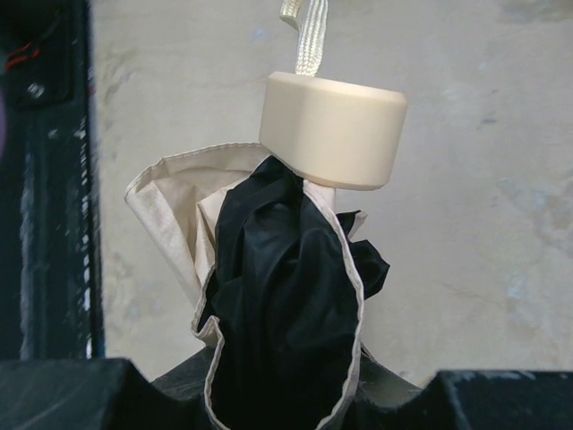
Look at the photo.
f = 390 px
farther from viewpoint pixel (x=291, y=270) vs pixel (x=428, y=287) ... Pixel (x=428, y=287)
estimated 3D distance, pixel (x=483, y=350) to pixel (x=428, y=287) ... 63 mm
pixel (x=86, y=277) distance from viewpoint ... 368 mm
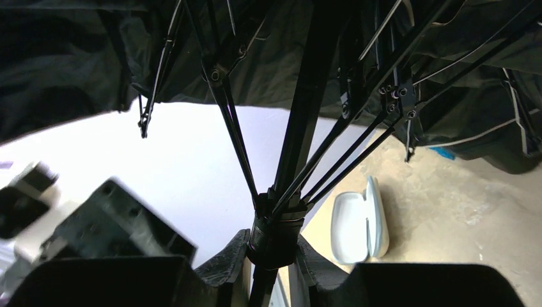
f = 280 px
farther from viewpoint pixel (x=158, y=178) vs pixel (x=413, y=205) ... Pixel (x=158, y=178)
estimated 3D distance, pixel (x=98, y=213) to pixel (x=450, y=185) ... 536 mm
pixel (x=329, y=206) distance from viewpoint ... 778 mm
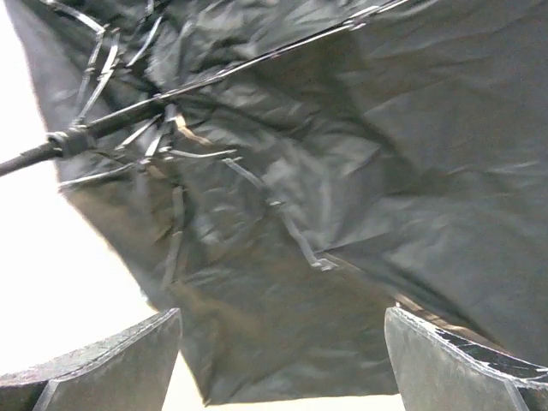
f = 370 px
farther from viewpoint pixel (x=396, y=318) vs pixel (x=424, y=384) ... Pixel (x=396, y=318)
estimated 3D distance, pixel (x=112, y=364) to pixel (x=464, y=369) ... 79 mm
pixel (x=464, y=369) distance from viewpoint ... 78 mm
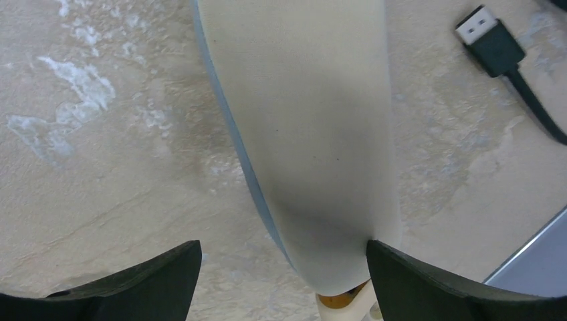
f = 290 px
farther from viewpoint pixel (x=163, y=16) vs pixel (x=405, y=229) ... Pixel (x=405, y=229)
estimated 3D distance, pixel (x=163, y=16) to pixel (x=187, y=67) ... 25 mm
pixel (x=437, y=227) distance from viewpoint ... 230 mm
